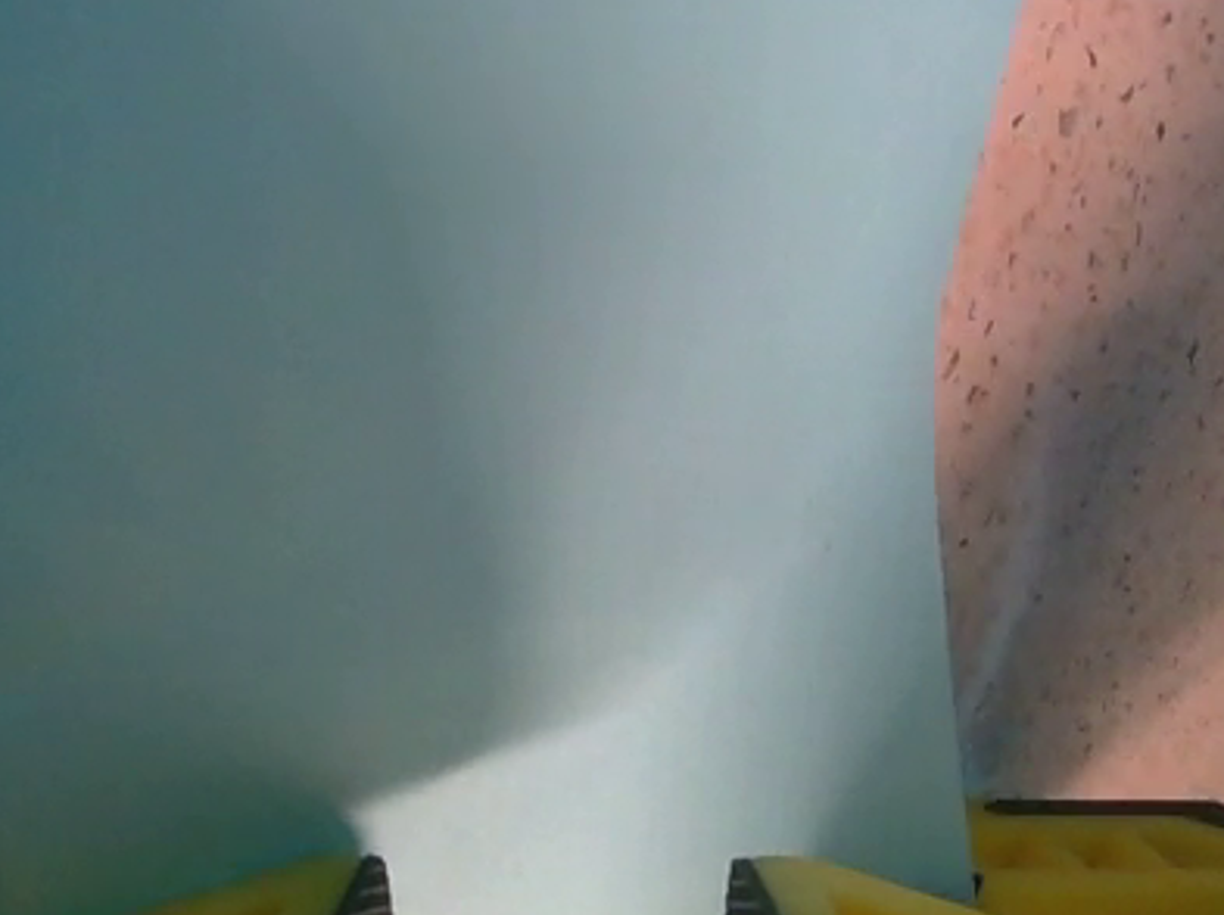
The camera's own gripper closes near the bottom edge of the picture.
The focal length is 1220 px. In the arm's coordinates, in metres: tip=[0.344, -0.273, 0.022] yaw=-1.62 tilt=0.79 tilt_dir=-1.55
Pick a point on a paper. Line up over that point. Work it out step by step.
Paper: pixel (428, 135)
Where the gripper would land: (459, 844)
Error right in the picture ~ -0.001 m
Error up in the picture ~ 0.058 m
Picture right, in the arm's axes = (cos(yaw), sin(yaw)) = (cos(-1.62), sin(-1.62)) = (-0.049, -0.999)
Picture up, in the arm's axes = (-sin(yaw), cos(yaw)) = (0.999, -0.049)
Move = error right * picture right + error up * picture up = -0.001 * (-0.049, -0.999) + 0.058 * (0.999, -0.049) = (0.058, -0.002) m
Goal = tip + move = (0.344, -0.273) + (0.058, -0.002) = (0.402, -0.275) m
Distance to move = sqrt(0.058**2 + (-0.002)**2) = 0.058 m
Lined up to begin with (within 0.02 m)? 0.058 >= 0.02, so no
